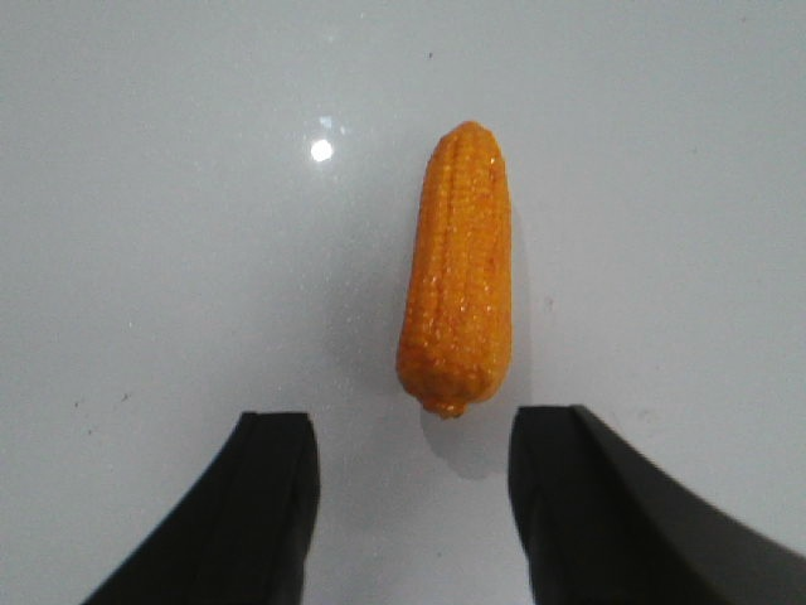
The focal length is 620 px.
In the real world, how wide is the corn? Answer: Approximately 0.041 metres.
